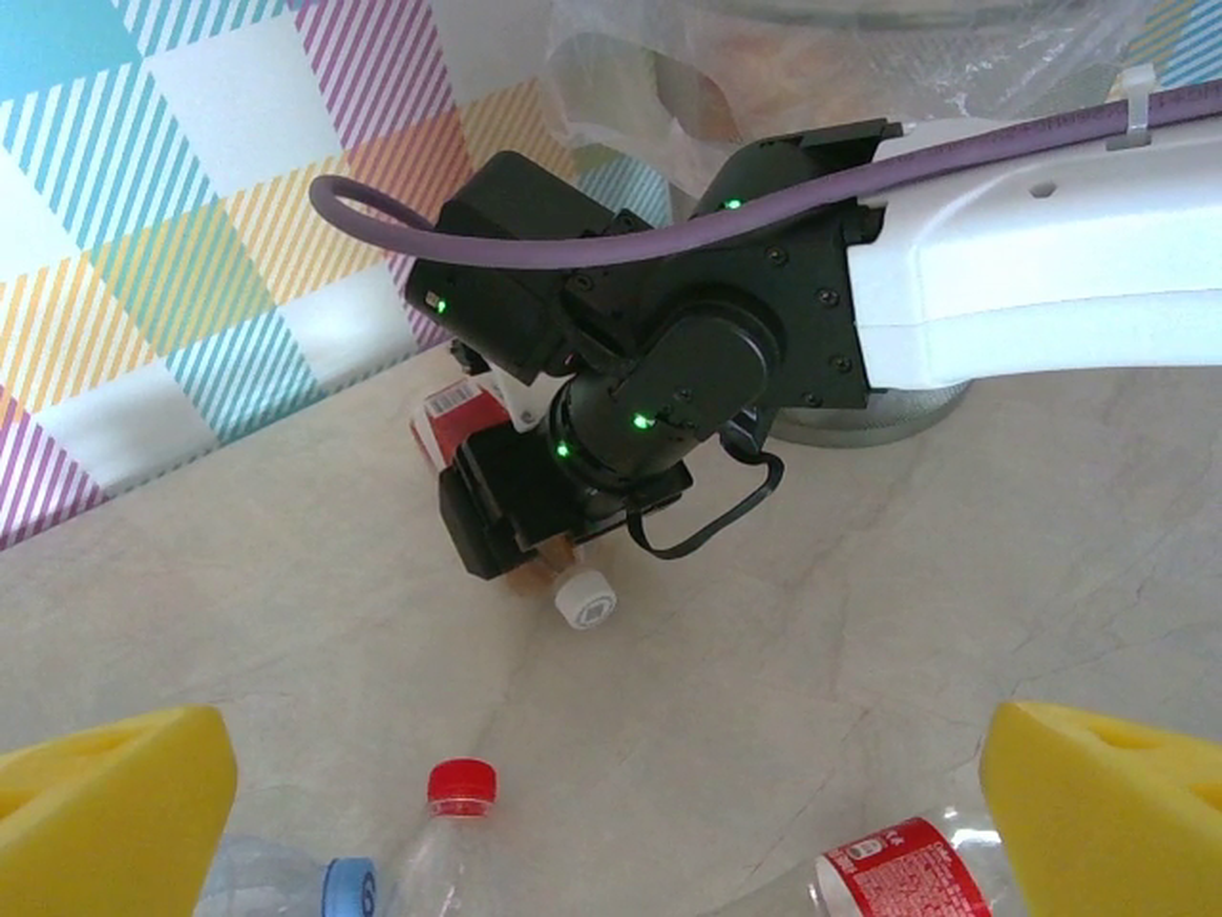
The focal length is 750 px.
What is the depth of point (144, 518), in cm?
53.3
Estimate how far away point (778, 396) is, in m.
0.233
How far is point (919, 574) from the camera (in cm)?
43.6
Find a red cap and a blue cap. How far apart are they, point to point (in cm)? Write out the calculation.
Red cap: at (459, 789), depth ≈ 34.0 cm
Blue cap: at (346, 887), depth ≈ 32.1 cm
Gap across the image ≈ 5.7 cm
Depth gap = 34.0 - 32.1 = 1.9 cm
Distance = sqrt(gap across the image^2 + depth gap^2) = sqrt(5.7^2 + 1.9^2) = 6.0 cm
